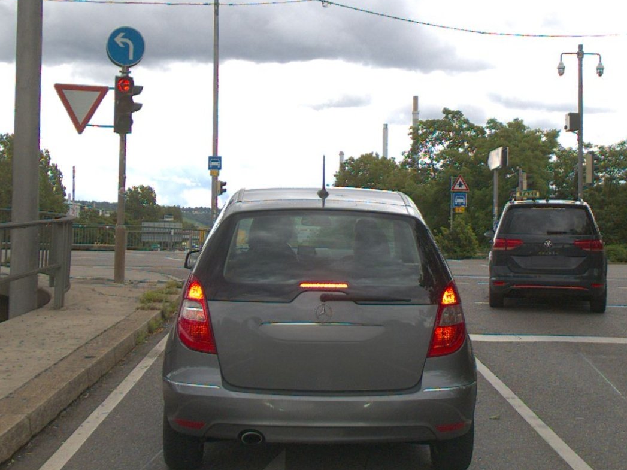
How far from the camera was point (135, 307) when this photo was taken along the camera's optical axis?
1199cm

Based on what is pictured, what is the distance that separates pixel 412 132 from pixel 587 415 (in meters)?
69.9

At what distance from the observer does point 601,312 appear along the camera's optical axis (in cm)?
1426

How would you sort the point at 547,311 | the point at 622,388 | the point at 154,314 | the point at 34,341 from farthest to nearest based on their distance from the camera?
the point at 547,311, the point at 154,314, the point at 34,341, the point at 622,388

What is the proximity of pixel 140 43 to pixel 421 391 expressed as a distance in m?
11.3

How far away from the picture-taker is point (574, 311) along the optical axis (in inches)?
565

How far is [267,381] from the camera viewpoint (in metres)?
5.01

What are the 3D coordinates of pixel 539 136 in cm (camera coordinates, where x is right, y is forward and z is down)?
(1335, 5674, -555)

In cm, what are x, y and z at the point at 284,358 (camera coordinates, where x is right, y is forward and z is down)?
(-15, 511, 62)

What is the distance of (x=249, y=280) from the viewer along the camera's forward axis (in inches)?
203

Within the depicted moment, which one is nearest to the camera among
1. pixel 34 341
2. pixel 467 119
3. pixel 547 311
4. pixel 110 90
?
pixel 34 341

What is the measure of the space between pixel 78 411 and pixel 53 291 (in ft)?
22.4

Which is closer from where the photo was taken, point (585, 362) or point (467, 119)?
point (585, 362)

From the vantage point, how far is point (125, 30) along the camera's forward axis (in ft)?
50.0

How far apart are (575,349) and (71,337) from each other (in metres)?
5.21

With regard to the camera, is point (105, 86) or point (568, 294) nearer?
point (568, 294)

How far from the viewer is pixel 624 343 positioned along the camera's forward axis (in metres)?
10.9

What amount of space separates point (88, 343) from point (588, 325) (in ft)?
22.1

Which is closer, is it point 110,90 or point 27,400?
point 27,400

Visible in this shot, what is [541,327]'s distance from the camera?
12.3 meters

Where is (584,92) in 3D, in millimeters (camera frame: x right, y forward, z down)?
(8292, 29264, -4154)

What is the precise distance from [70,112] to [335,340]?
10864 mm

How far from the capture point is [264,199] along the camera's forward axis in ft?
17.7
